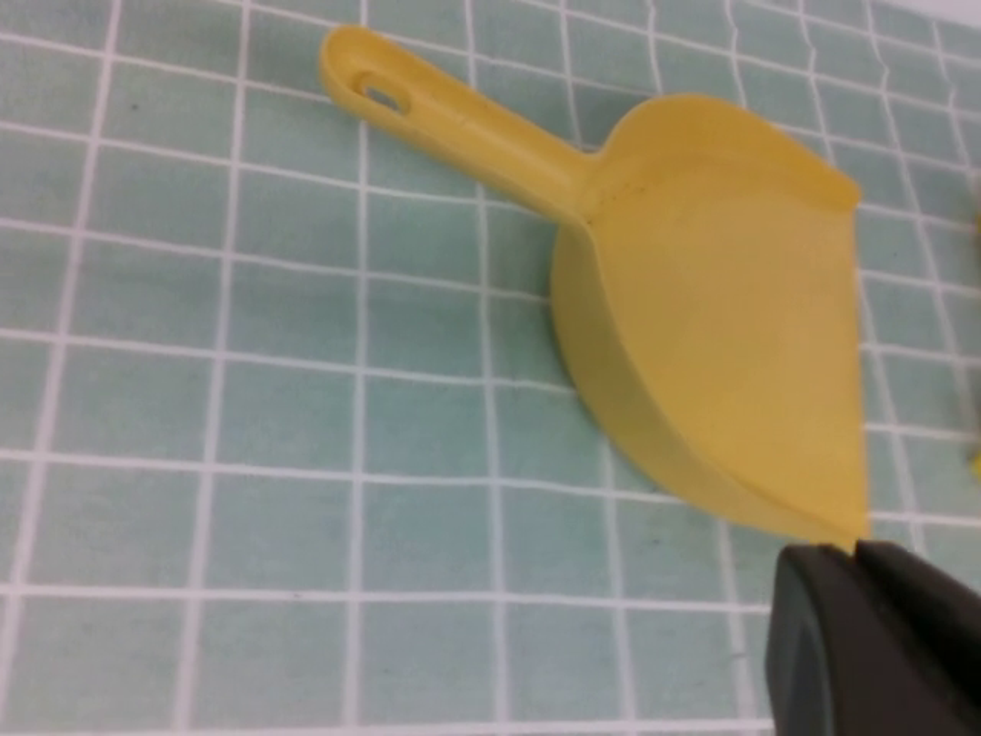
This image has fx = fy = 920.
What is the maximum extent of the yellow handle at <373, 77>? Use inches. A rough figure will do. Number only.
4

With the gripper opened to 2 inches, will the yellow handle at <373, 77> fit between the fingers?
Yes.

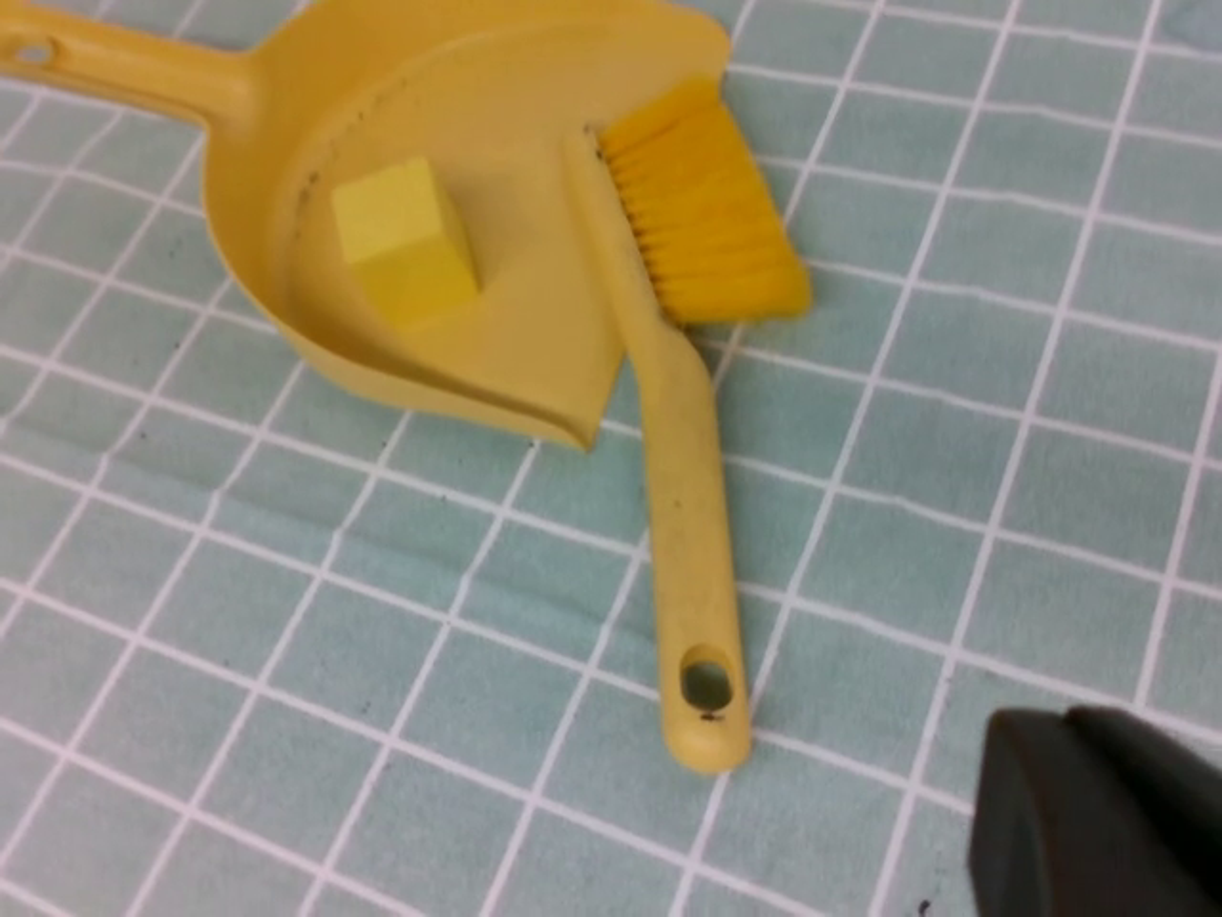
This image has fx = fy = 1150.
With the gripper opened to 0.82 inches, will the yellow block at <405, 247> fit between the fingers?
No.

